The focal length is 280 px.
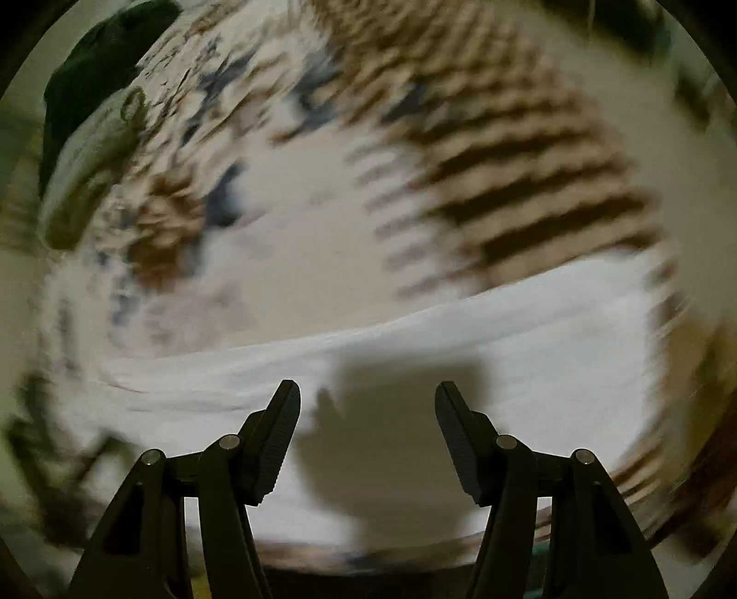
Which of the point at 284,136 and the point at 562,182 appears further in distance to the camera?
the point at 284,136

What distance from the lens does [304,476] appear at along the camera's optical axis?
225 mm

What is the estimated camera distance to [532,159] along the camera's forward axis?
15.7 centimetres

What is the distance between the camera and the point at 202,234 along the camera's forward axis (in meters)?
0.24

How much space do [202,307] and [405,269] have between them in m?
0.19

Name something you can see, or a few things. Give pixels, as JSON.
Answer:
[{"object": "pants", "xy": [529, 346]}, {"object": "dark green cloth", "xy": [101, 60]}]

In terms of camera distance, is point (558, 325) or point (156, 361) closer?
point (558, 325)

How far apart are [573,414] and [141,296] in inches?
18.27

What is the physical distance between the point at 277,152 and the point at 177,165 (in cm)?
16.6

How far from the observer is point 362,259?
0.652 feet

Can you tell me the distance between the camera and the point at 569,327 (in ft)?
0.52

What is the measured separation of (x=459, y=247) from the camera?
180 millimetres

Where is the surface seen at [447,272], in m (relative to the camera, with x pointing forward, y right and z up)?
(0.184, 0.055, 0.029)

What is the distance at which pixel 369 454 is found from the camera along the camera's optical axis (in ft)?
0.69

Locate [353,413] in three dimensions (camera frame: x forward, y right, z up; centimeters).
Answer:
(21.1, -1.0, -7.7)

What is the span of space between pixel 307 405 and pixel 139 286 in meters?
0.27

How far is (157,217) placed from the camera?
26.4 cm

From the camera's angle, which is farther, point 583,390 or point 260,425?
point 583,390
